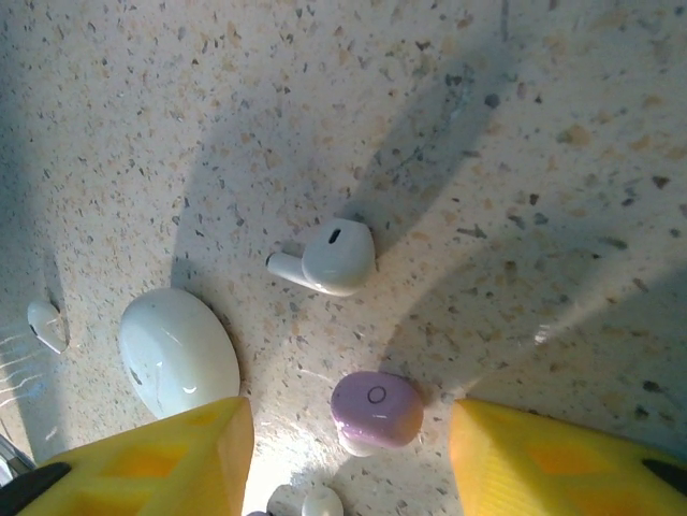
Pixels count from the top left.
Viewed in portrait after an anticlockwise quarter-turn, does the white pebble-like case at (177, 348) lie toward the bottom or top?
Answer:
bottom
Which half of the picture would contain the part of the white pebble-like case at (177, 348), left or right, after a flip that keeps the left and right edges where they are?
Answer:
left
